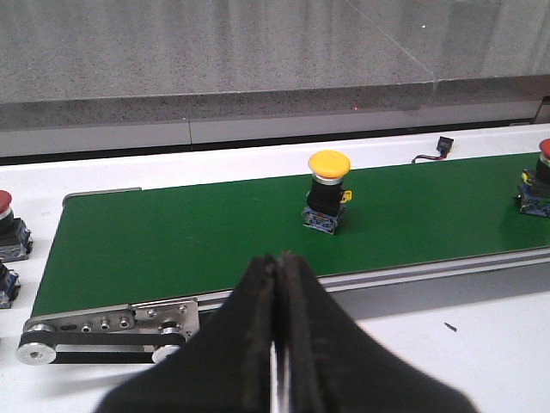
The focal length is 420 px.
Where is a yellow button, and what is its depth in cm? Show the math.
Pixel: (327, 163)
Endpoints: (308, 164), (350, 164)
Apparent span = 350 - 308 = 42 px
Physical span ≈ 3.7 cm
Depth = focal length × physical span / apparent span = 420 × 3.7 / 42 = 37.0 cm
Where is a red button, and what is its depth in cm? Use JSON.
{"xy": [4, 195], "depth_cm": 43.3}
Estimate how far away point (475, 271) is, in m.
0.402
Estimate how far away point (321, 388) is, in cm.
6.3
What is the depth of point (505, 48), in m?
0.756
